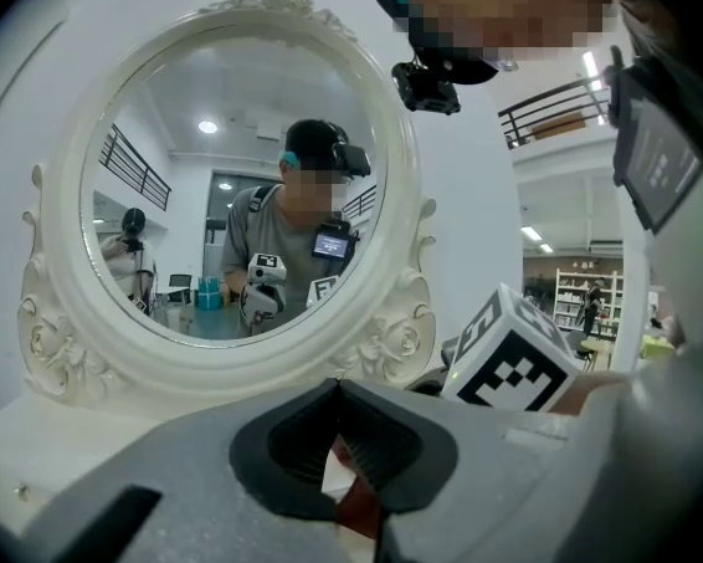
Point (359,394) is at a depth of 0.08 meters.
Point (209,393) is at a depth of 0.15 meters.
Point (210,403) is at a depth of 0.15 meters.
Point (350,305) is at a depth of 0.22 meters.
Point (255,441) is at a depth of 0.04 meters.
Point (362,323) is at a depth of 0.23 meters.
